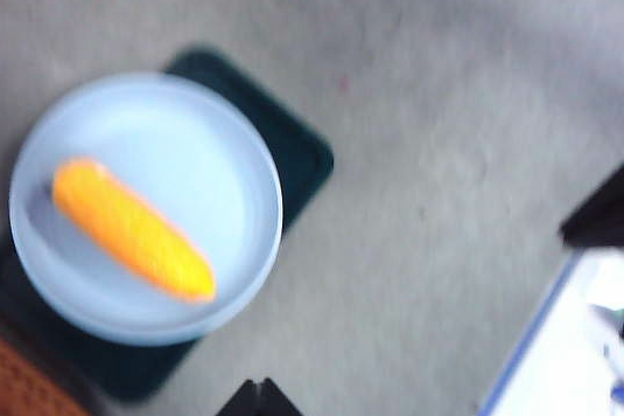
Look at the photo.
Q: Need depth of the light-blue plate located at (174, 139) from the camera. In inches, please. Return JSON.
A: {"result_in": 17.8}
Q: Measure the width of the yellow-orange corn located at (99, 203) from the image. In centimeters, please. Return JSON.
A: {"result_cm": 4.5}
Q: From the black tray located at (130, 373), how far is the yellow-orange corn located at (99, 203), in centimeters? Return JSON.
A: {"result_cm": 12.8}
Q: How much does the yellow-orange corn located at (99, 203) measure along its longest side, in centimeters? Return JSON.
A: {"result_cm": 14.9}
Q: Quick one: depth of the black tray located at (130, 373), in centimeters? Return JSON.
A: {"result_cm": 39.9}
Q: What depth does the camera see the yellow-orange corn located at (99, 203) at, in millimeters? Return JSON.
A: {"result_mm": 384}
